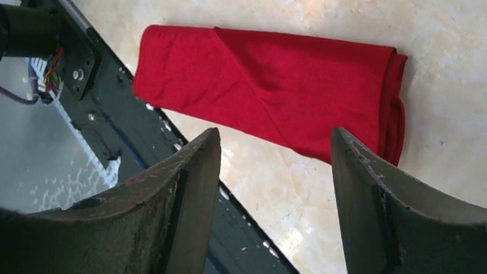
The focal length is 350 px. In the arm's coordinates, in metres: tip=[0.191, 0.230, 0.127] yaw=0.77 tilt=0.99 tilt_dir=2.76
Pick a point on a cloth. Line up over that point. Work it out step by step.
Cloth: at (283, 86)
Where the gripper would land: (351, 118)
Gap right in the picture: about -0.053 m
Gap up in the picture: about 0.020 m
Picture right, in the arm's axes = (cos(yaw), sin(yaw)) = (cos(0.77), sin(0.77)) = (0.718, 0.696)
Picture up, in the arm's axes = (-sin(yaw), cos(yaw)) = (-0.696, 0.718)
Move = gap right * picture right + gap up * picture up = -0.053 * (0.718, 0.696) + 0.020 * (-0.696, 0.718) = (-0.052, -0.023) m
New position = tip + move = (0.191, 0.230) + (-0.052, -0.023) = (0.139, 0.207) m
Length of the move = sqrt((-0.052)^2 + (-0.023)^2) = 0.057 m
Already lined up (within 0.02 m)? 0.057 >= 0.02, so no
